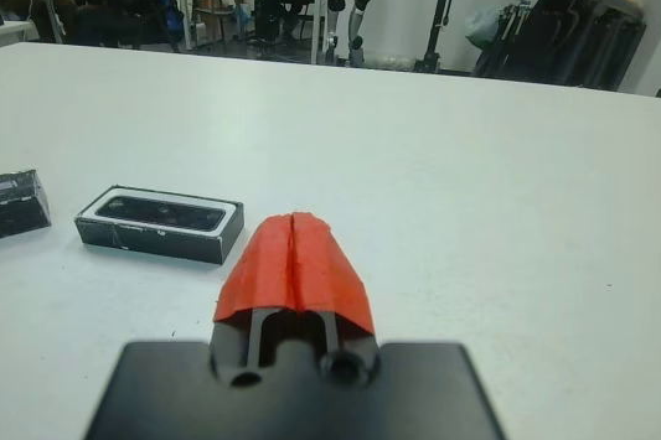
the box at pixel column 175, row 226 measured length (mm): 107
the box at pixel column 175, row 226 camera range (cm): 24.1
